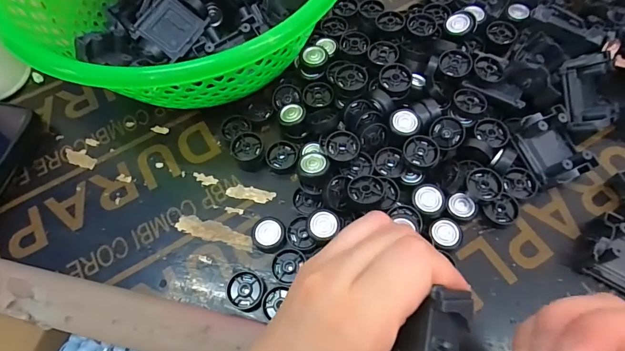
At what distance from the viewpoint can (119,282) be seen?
0.258m

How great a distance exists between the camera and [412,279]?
13.8 centimetres

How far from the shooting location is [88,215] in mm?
282

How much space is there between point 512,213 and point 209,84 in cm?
22.7

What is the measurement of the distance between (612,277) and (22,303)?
38.5 cm

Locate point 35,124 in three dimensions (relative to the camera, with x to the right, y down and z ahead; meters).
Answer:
(-0.228, -0.042, 0.308)

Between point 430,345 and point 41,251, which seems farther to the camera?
point 41,251

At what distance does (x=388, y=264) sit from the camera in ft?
0.475

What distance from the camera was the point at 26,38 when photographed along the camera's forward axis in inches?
9.30

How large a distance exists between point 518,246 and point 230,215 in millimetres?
205

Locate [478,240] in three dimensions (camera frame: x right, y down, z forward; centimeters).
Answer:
(11.6, 4.6, 26.2)

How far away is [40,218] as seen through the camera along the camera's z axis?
0.924 feet

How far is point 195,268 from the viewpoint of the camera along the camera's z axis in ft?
0.857

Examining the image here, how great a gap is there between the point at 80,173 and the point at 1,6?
0.123 m

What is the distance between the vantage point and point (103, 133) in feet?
1.028

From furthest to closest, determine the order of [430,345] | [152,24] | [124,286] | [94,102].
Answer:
[94,102] > [152,24] > [124,286] > [430,345]

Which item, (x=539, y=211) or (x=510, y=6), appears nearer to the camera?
(x=539, y=211)

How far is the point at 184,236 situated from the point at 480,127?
23.5 centimetres

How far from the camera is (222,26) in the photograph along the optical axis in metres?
0.332

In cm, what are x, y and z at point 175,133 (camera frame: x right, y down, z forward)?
(-11.4, -3.5, 31.1)

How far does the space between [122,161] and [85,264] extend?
83 mm

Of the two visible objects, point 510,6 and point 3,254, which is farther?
point 510,6

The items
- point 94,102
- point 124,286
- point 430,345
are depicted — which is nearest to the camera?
point 430,345
